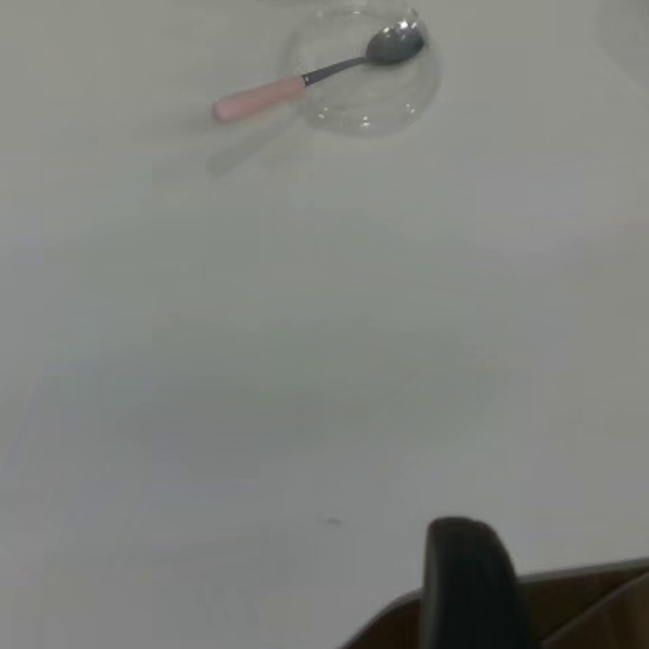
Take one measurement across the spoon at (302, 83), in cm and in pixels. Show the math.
True size ≈ 12.8 cm
Edge pixels: (218, 120), (422, 33)
Apparent size = sqrt((422 - 218)^2 + (120 - 33)^2) = 222 px
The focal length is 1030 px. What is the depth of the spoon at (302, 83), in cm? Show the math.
Distance = focal length * true size / apparent size = 1030 * 12.8 / 222 = 59.4 cm
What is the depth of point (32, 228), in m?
0.543
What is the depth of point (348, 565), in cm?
46.6
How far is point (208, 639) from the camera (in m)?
0.454
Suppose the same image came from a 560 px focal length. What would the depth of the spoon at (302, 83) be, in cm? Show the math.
Distance = focal length * true size / apparent size = 560 * 12.8 / 222 = 32.3 cm
